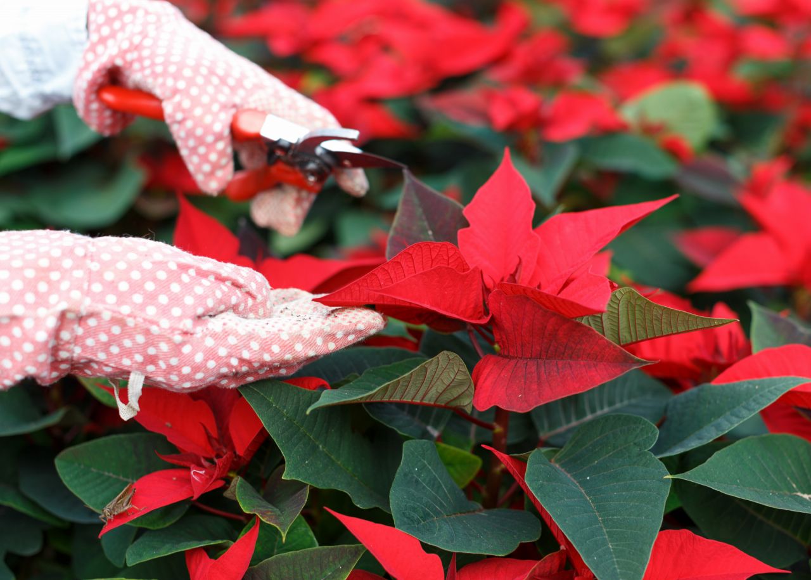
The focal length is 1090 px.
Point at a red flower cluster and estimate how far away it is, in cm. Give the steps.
Location: (513, 293)
Edges: (321, 298), (642, 361)
Span in the image = sqrt((642 - 321)**2 + (361 - 298)**2) = 327 px
Real span ~ 17.4 cm
Depth = focal length * real span / span in the image = 1090 * 17.4 / 327 = 58.0 cm
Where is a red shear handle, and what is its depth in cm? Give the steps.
Location: (239, 132)
Edges: (103, 87), (317, 191)
Span in the image = sqrt((317 - 103)**2 + (191 - 87)**2) = 238 px
Real span ~ 15.8 cm
Depth = focal length * real span / span in the image = 1090 * 15.8 / 238 = 72.4 cm
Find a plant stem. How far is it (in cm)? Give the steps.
Location: (495, 460)
Edges: (490, 507), (504, 409)
Span in the image = sqrt((504 - 490)**2 + (507 - 409)**2) = 99 px
Real span ~ 5.7 cm
Depth = focal length * real span / span in the image = 1090 * 5.7 / 99 = 62.8 cm
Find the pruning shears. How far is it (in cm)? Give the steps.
Location: (280, 139)
Edges: (103, 102), (402, 168)
Span in the image = sqrt((402 - 103)**2 + (168 - 102)**2) = 306 px
Real span ~ 20.0 cm
Depth = focal length * real span / span in the image = 1090 * 20.0 / 306 = 71.2 cm
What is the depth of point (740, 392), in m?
0.608
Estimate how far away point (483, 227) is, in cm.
61.2
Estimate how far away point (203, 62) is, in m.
0.703
